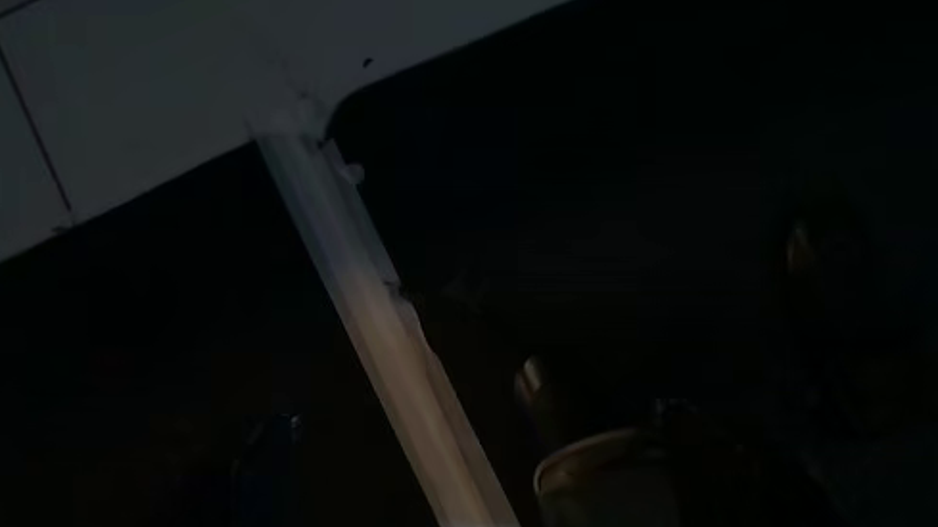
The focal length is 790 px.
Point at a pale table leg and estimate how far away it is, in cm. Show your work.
Location: (415, 416)
Endpoints: (410, 466), (474, 436)
Size in the image = sqrt((474 - 410)**2 + (466 - 436)**2) = 71 px
Real size ~ 5.8 cm
Distance from the camera = focal length * real size / size in the image = 790 * 5.8 / 71 = 64.5 cm
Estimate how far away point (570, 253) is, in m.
0.633
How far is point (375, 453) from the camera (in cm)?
64.5
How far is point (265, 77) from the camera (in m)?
0.649
